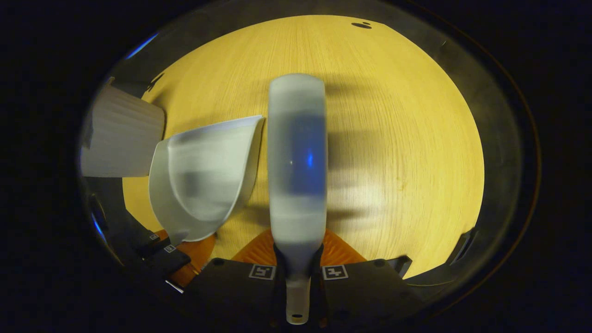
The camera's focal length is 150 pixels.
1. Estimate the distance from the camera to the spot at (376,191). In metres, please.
0.167 m or so.
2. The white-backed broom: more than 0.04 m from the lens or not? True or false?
true
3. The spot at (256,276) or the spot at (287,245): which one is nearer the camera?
The spot at (256,276) is closer to the camera.
